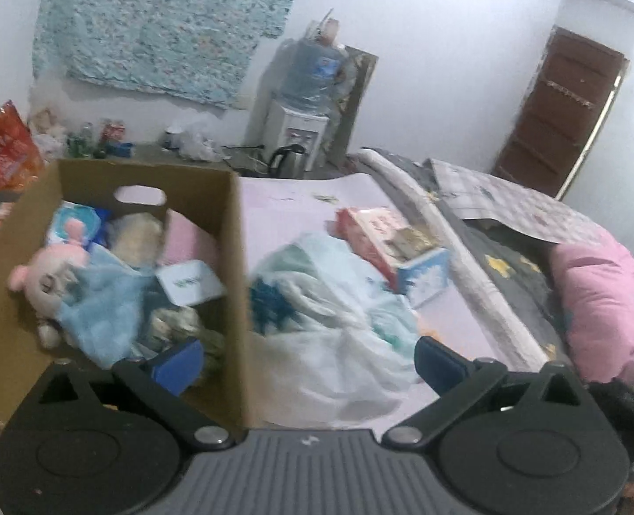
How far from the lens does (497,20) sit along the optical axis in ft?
5.552

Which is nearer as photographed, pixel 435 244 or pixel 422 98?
pixel 435 244

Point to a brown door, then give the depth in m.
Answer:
(556, 112), 2.013 m

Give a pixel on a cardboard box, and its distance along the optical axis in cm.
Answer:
(235, 244), 32.2 cm

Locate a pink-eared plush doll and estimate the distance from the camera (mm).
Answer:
(48,278), 254 mm

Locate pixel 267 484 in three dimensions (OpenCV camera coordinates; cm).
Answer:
(-0.8, 3.8, 4.5)

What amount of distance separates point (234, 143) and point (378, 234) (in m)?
1.530

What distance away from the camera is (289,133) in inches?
64.83

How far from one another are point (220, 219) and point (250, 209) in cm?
13.7

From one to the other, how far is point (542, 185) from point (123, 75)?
9.948 feet

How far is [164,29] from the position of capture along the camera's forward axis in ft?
3.961

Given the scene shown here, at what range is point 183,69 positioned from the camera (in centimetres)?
139.9

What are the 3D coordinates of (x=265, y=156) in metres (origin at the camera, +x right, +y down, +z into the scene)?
(-0.292, -0.571, 1.791)

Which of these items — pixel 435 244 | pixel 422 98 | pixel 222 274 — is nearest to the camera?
pixel 222 274

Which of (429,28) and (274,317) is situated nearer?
(274,317)

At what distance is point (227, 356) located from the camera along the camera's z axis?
0.284m

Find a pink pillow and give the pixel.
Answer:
(600, 306)

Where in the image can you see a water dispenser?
(299,117)

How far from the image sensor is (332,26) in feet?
4.530

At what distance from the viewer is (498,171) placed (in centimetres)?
261.0

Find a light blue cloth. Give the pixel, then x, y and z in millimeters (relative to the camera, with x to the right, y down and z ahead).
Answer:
(103, 310), at (-217, 53, 281)

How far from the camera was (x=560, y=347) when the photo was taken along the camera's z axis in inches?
20.29

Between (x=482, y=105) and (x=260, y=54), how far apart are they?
176.3cm
